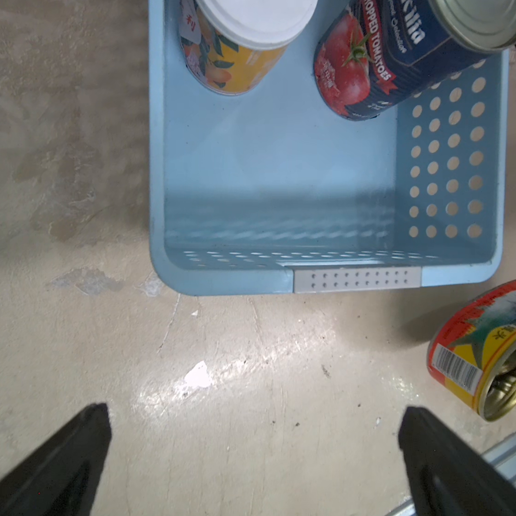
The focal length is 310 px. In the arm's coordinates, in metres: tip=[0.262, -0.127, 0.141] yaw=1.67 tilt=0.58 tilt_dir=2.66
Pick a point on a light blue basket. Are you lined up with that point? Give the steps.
Light blue basket: at (295, 199)
Spot straight below the gripper: (199, 326)
Error right in the picture ≈ 0.071 m
Error up in the picture ≈ 0.085 m
Picture right, in the arm's axes = (cos(yaw), sin(yaw)) = (cos(1.67), sin(1.67)) = (-0.099, 0.995)
Picture up, in the arm's axes = (-sin(yaw), cos(yaw)) = (-0.995, -0.099)
Move = error right · picture right + error up · picture up = 0.071 · (-0.099, 0.995) + 0.085 · (-0.995, -0.099) = (-0.092, 0.062) m
New position = tip + move = (0.262, -0.127) + (-0.092, 0.062) = (0.170, -0.065) m
Distance to move = √((-0.092)² + 0.062²) = 0.111 m
Lined up (within 0.02 m)? 0.111 ≥ 0.02, so no
